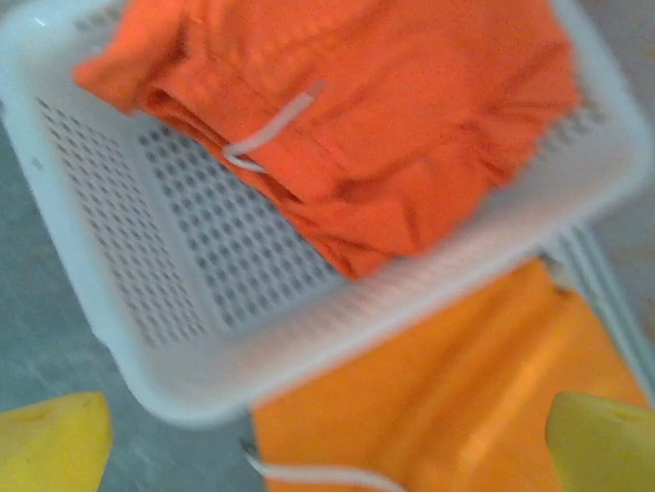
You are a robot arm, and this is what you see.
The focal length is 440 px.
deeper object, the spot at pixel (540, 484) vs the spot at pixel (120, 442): the spot at pixel (120, 442)
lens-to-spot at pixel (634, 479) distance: 2.7 in
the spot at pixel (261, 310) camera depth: 12.8 in
